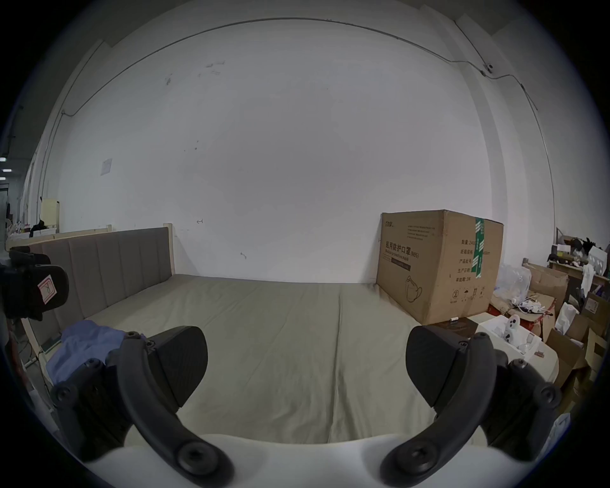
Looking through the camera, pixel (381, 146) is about 106.4 centimeters away.
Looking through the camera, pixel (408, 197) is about 111.7 centimeters away.
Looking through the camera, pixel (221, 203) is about 110.1 centimeters away.
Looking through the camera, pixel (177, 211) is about 108.9 centimeters away.
